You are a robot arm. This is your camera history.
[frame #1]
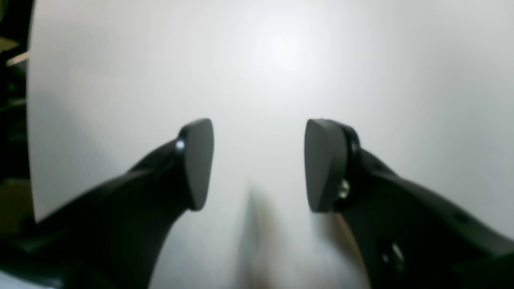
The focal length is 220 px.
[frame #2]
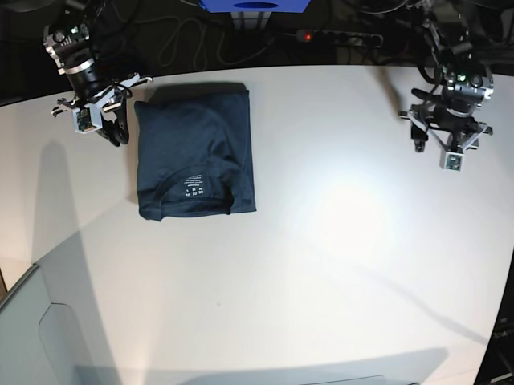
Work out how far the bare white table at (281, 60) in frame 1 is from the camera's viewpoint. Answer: Estimated at 0.191 m.
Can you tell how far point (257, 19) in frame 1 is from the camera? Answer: About 0.198 m.
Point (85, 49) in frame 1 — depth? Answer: I'd estimate 0.261 m.
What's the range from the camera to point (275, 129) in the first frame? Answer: Point (275, 129) in the first frame sits about 0.191 m away.
